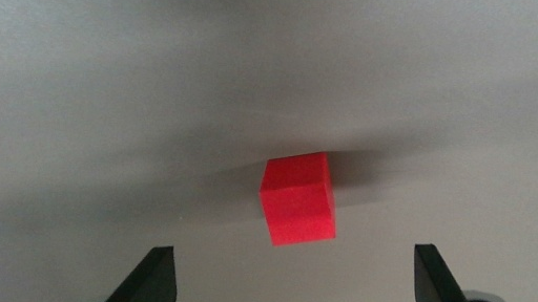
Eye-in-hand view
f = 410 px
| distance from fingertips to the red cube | 5 centimetres |
